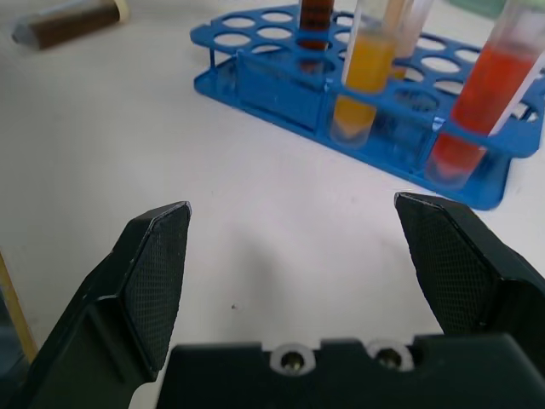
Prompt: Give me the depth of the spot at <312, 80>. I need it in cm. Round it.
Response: about 22 cm

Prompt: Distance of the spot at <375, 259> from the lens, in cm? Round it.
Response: about 17 cm

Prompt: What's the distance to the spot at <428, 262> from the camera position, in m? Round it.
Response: about 0.08 m

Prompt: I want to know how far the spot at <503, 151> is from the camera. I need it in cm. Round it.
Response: about 18 cm

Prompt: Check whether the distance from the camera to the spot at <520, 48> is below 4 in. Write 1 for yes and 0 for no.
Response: 0

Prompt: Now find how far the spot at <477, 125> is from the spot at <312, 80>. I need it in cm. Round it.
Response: about 10 cm

